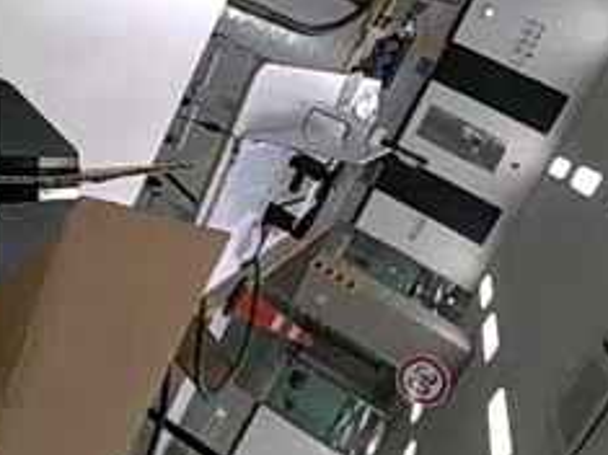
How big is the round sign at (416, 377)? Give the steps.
Actual size ≈ 45.4 cm
Edge pixels: (398, 371), (450, 389)
Apparent size = √((450 - 398)² + (389 - 371)²) = 55 px
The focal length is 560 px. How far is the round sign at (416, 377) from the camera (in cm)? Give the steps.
Depth = focal length · actual size / apparent size = 560 · 45.4 / 55 = 462.3 cm
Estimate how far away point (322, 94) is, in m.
1.450
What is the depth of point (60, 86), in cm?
39.2
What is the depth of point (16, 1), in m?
0.326
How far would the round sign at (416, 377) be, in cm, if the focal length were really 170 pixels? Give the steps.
Depth = focal length · actual size / apparent size = 170 · 45.4 / 55 = 140.3 cm
